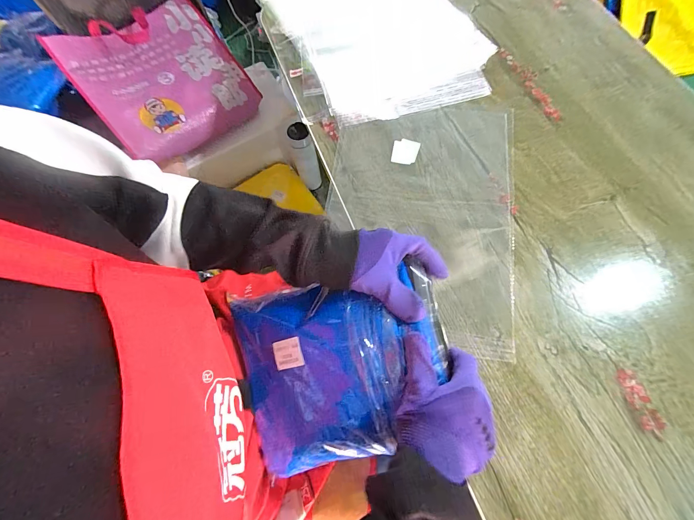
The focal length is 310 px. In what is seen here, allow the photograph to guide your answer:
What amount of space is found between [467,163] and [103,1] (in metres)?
0.899

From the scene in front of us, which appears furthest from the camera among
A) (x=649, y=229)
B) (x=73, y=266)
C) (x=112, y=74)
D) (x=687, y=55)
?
(x=687, y=55)

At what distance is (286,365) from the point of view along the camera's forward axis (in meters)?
0.345

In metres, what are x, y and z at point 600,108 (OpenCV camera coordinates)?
(0.416, -0.248, 0.503)

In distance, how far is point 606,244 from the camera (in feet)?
1.356

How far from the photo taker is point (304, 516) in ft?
1.214

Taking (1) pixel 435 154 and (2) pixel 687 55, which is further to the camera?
(2) pixel 687 55

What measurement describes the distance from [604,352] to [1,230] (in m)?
0.539

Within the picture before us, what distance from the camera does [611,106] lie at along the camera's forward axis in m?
0.502

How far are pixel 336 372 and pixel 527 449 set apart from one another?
226 mm

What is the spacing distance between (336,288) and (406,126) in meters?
0.303

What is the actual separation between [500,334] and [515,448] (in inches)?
4.78

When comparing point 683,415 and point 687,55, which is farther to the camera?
point 687,55

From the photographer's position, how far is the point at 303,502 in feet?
1.237

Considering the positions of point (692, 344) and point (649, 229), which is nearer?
point (692, 344)

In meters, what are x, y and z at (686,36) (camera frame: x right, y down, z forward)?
(1.167, -0.769, 1.046)

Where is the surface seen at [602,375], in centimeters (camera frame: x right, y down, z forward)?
(29.6, 13.3, 35.7)

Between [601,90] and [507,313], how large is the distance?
1.438 ft

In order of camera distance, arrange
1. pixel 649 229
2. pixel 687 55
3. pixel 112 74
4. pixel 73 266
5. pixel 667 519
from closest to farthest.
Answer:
pixel 73 266
pixel 667 519
pixel 649 229
pixel 112 74
pixel 687 55

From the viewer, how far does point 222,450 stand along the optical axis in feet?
0.951

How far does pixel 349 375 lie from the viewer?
1.047 ft

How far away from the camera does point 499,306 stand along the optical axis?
1.290 feet

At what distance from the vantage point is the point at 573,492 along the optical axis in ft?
1.059
